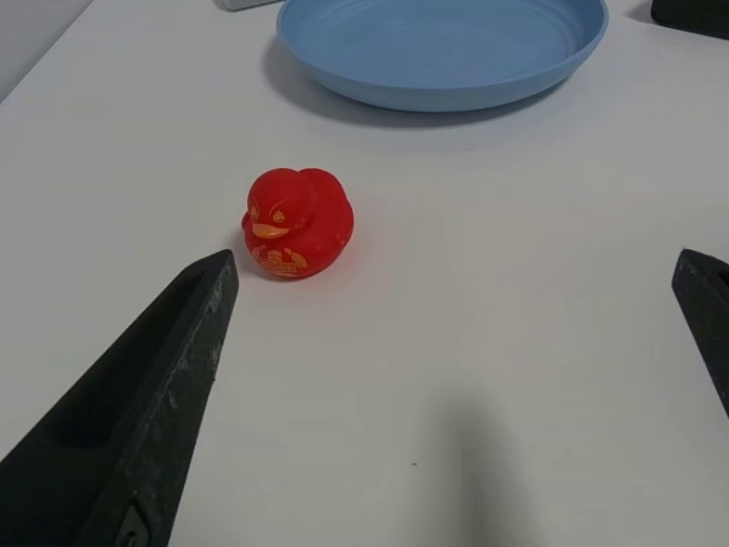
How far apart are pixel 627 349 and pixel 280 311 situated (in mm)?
131

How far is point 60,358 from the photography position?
233mm

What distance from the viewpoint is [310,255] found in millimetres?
240

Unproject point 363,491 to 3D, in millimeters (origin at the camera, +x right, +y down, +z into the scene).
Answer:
(0, 67, 182)

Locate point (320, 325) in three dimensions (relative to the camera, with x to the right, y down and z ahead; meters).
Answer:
(-0.016, 0.020, 0.232)

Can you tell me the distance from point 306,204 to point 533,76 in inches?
5.92

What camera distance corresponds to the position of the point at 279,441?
19.8 cm

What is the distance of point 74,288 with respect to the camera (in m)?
0.260

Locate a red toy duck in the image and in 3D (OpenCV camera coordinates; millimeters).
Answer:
(297, 223), at (-25, -19, 233)

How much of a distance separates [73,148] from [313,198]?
0.179 m

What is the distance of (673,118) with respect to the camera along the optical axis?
12.20 inches

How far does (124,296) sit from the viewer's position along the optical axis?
0.830 ft

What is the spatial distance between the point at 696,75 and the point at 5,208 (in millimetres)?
383

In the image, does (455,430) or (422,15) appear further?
(422,15)

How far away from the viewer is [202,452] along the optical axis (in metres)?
0.198

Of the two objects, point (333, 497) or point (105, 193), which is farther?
point (105, 193)

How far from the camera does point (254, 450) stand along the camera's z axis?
0.197 metres

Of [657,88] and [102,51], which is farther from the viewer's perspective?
[102,51]
